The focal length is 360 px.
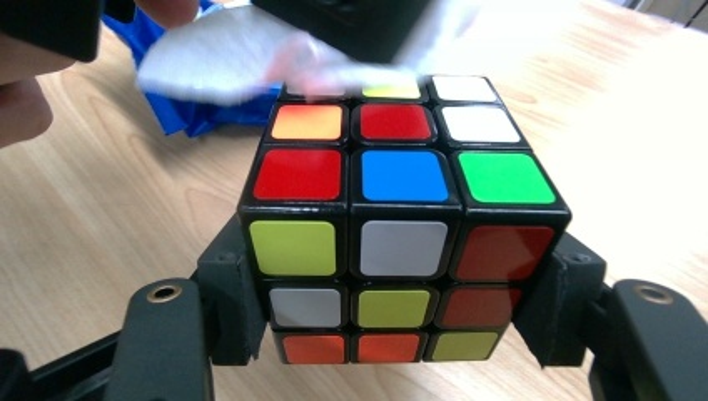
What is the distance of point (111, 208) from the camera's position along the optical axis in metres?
0.179

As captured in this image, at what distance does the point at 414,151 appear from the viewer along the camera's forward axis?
62mm

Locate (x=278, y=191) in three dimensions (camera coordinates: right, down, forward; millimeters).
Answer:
(-11, -1, 55)

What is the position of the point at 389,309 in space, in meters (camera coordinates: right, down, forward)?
(0.007, 0.021, 0.069)

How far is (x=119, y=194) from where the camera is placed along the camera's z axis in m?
0.184

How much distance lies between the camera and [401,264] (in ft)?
0.197

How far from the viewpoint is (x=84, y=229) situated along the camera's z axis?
0.557 feet

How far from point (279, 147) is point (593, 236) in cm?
19.2

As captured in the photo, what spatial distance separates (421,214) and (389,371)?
0.109 metres

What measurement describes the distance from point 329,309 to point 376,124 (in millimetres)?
36

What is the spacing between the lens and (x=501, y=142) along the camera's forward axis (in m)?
0.065

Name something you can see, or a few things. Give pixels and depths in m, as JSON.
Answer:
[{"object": "cube", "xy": [401, 226], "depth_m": 0.054}]

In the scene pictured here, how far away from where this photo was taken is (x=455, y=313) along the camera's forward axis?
0.071 metres

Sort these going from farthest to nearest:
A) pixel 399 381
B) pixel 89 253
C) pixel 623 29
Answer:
pixel 623 29 > pixel 89 253 > pixel 399 381

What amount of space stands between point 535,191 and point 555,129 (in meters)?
0.224

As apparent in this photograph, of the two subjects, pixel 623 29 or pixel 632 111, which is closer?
pixel 632 111

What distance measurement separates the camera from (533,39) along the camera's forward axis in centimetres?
32.9

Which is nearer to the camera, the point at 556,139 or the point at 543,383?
the point at 543,383
